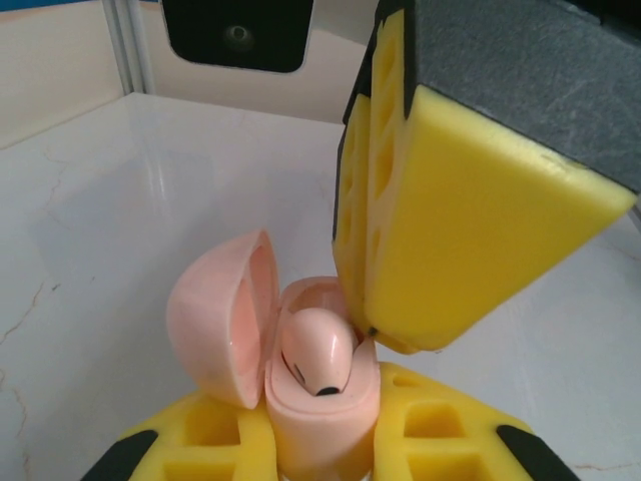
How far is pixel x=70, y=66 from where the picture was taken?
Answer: That's 57.0 centimetres.
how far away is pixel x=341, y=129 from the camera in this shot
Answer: I'd estimate 57.2 centimetres.
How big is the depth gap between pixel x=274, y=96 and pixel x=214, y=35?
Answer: 53.4 centimetres behind.
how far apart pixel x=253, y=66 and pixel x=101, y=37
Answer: The distance is about 64.1 centimetres.
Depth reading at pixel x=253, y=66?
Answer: About 12.4 centimetres.
